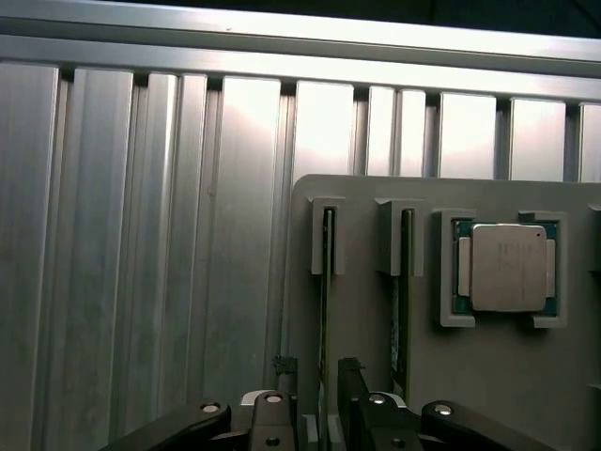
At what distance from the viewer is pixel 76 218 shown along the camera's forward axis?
7.60 inches

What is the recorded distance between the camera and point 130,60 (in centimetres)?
19.7

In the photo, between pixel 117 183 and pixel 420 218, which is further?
pixel 117 183

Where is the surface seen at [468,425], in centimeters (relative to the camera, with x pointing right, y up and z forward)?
(4.3, -5.0, 9.3)

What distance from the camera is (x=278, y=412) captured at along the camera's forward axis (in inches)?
3.81

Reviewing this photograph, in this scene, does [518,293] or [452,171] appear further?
[452,171]

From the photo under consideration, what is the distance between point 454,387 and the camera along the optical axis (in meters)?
0.19

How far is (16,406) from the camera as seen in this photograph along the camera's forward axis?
188 mm

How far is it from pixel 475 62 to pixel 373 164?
0.271ft

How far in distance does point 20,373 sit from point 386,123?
9.18 inches

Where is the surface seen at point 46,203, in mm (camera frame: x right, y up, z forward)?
(-133, 14, 192)

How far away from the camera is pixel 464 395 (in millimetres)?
190

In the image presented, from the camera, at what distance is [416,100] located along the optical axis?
0.663 ft

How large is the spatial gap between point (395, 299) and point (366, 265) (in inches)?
0.88

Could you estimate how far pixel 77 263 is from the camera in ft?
0.63

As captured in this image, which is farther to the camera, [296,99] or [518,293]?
[296,99]

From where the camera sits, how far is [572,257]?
0.639 ft

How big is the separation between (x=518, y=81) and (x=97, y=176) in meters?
0.24

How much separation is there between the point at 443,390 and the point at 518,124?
0.491ft

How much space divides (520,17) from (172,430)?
63.77 inches

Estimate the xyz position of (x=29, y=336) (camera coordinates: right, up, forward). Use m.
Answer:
(-0.140, -0.056, 0.190)
